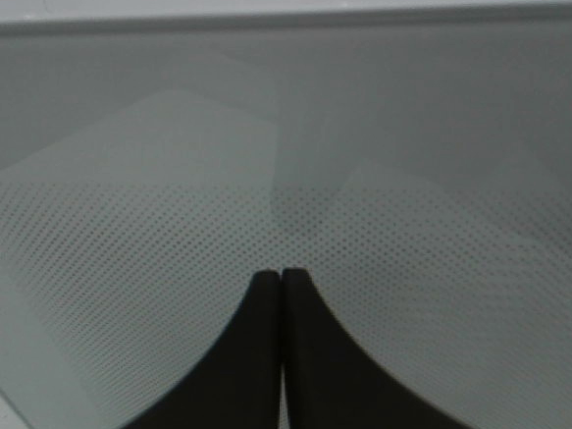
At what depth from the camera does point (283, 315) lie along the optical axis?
0.10 meters

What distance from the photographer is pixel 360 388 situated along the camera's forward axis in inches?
2.81

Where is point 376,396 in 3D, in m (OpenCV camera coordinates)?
(0.013, 0.025, 0.069)

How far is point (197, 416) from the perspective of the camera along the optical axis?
0.212 feet

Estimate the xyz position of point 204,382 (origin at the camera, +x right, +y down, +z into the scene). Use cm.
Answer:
(-1.2, 2.5, 7.4)

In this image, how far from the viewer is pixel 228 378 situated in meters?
0.07

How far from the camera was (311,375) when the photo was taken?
0.07 m

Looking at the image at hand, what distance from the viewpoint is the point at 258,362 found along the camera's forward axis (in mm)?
79

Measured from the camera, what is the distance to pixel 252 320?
0.09 meters

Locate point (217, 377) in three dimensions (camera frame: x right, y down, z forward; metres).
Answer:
(-0.011, 0.025, 0.075)

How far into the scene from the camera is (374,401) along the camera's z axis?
0.222ft

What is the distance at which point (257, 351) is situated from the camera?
0.271 ft
